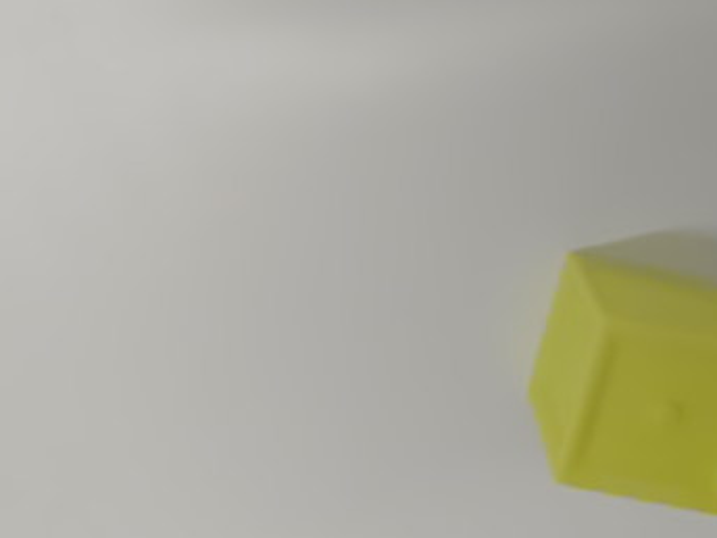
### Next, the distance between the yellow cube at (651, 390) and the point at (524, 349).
About 6.1 cm.

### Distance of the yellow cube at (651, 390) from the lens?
Approximately 30.2 cm.

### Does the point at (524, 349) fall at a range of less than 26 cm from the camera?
nope

